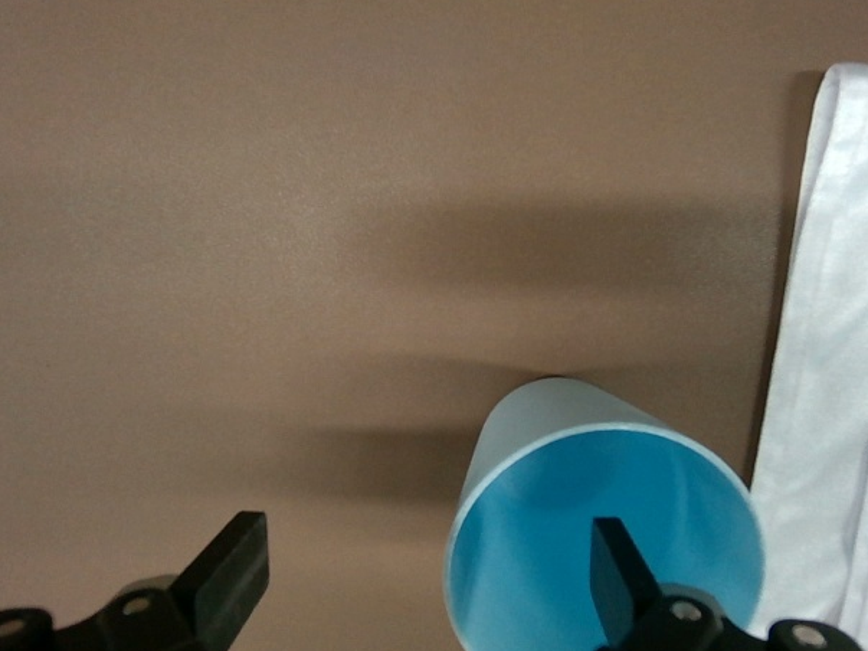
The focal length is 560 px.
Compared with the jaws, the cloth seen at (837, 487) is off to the right.
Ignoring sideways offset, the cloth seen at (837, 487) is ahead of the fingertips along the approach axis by 47 mm.
